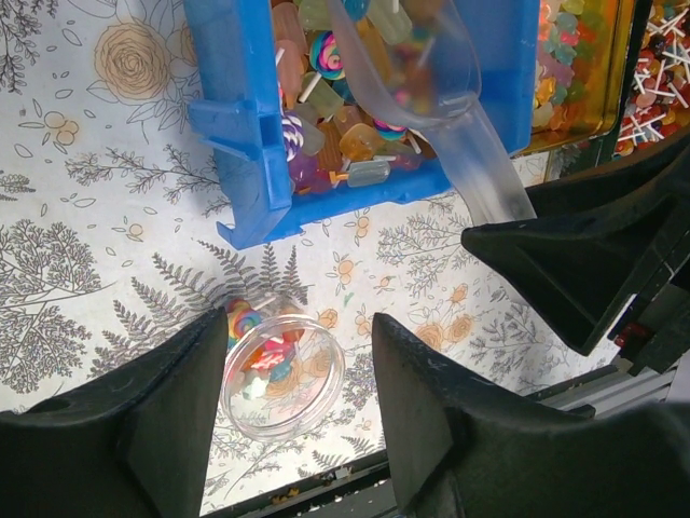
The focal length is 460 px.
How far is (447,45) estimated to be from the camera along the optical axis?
259 millimetres

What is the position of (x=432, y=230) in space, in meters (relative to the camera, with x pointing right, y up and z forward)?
(0.072, 0.024, 0.394)

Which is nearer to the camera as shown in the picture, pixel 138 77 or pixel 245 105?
pixel 245 105

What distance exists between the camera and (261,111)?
173mm

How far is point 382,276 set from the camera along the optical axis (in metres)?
0.381

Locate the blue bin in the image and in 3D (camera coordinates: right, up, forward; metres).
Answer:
(238, 108), at (-0.041, 0.058, 0.176)

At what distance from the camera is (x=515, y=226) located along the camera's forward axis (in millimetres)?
219

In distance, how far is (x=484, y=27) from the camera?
0.800 feet

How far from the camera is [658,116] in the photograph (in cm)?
47.3

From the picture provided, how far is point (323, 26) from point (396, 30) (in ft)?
0.125

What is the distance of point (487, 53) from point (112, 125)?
20.3 centimetres

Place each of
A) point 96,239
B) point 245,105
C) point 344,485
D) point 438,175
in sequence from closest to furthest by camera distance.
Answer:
point 245,105
point 96,239
point 438,175
point 344,485

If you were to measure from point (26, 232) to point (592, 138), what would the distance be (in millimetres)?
399

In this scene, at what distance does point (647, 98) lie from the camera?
0.454 m

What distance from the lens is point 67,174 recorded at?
9.40 inches

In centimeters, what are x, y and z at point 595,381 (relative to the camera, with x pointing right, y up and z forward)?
(33.1, -16.3, 64.1)

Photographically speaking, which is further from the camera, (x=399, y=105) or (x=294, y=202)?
(x=294, y=202)

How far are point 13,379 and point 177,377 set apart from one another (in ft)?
0.785
